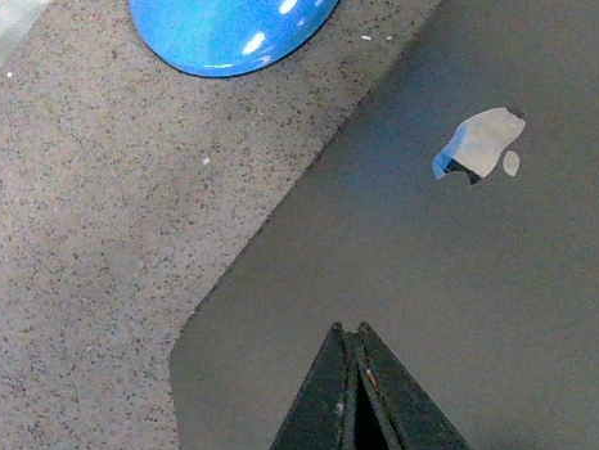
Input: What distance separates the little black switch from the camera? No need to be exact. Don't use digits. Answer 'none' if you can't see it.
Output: none
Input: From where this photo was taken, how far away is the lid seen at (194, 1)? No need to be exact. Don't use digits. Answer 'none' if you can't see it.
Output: two hundred eighty-four millimetres
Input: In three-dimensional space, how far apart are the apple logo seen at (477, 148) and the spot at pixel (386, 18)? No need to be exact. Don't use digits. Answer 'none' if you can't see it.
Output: ninety millimetres
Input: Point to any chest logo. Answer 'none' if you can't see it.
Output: none
